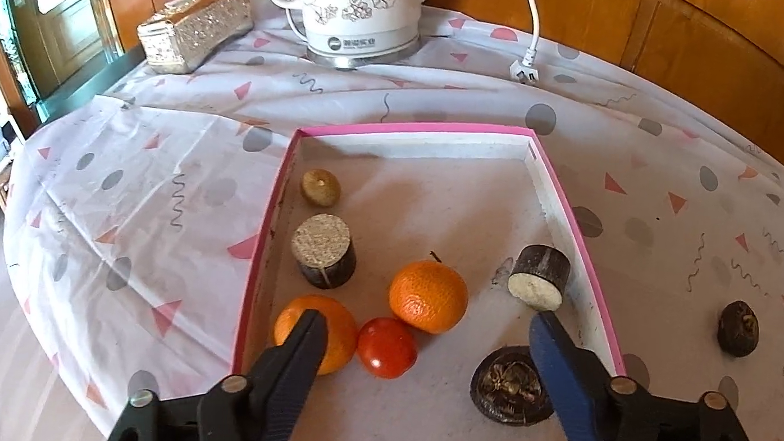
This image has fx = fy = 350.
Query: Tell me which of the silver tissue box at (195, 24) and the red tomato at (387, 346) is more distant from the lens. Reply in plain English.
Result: the silver tissue box
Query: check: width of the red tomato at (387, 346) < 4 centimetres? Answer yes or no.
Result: yes
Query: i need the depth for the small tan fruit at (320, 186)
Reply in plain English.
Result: Looks like 21.8 centimetres.
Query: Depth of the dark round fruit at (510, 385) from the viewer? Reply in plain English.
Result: Maybe 14.4 centimetres.
